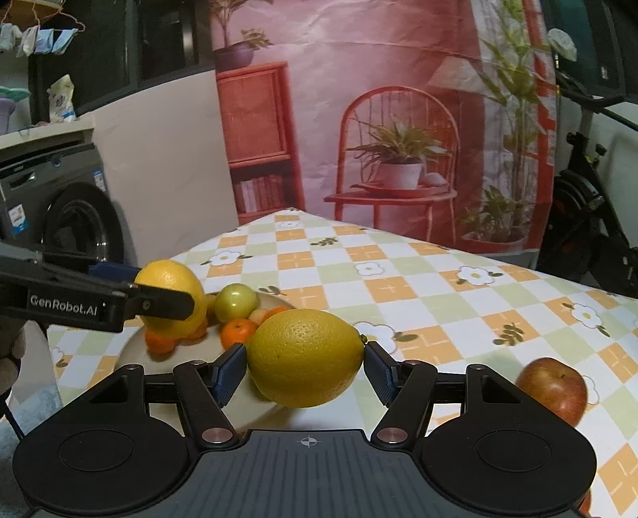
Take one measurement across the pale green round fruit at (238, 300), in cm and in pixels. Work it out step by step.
Physical span ~ 4.6 cm
Opposite edges: (214, 306), (257, 297)
Span in pixels = sqrt((257 - 214)**2 + (306 - 297)**2) = 44 px
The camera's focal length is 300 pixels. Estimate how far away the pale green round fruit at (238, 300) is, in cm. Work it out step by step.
Depth = focal length * physical span / span in pixels = 300 * 4.6 / 44 = 31.4 cm
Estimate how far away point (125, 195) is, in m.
1.121
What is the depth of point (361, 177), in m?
0.873
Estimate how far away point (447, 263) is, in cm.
41.4
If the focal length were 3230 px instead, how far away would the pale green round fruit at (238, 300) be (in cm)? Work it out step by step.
Depth = focal length * physical span / span in pixels = 3230 * 4.6 / 44 = 337.7 cm
